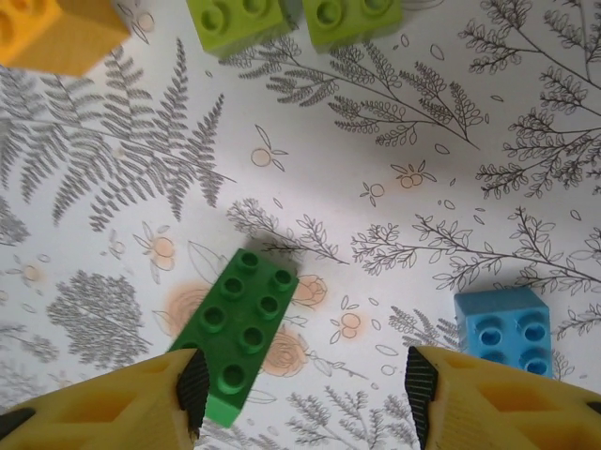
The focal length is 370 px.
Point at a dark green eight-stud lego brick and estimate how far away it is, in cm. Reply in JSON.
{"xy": [235, 333], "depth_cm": 12.9}
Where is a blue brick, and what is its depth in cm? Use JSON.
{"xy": [504, 328], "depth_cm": 14.5}
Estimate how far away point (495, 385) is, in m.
0.071
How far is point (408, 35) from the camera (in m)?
0.139
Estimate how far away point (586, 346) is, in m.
0.163
